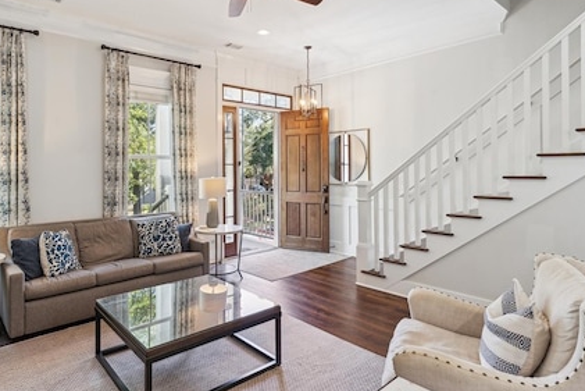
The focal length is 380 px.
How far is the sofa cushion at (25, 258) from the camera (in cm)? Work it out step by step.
Opposite edges: (23, 237), (29, 281)
True size ≈ 39.0 cm
Apparent size = √((29 - 23)² + (281 - 237)²) = 44 px
Distance = focal length · true size / apparent size = 380 · 39.0 / 44 = 336.8 cm
